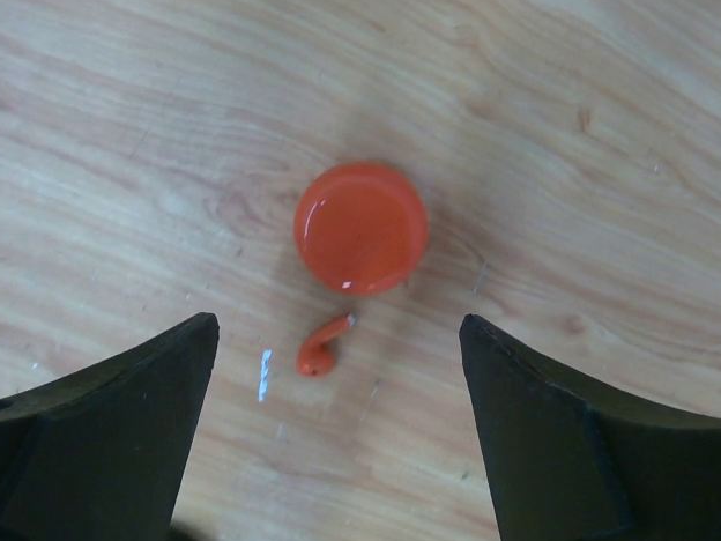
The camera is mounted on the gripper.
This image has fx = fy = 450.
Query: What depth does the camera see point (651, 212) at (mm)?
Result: Depth: 176 millimeters.
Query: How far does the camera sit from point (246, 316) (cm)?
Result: Around 19.2 centimeters.
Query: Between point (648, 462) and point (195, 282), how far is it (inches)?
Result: Looks like 6.7 inches.
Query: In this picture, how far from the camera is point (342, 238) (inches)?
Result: 6.3 inches.
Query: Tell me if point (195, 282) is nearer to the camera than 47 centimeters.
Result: Yep.
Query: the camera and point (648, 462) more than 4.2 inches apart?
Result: Nope.
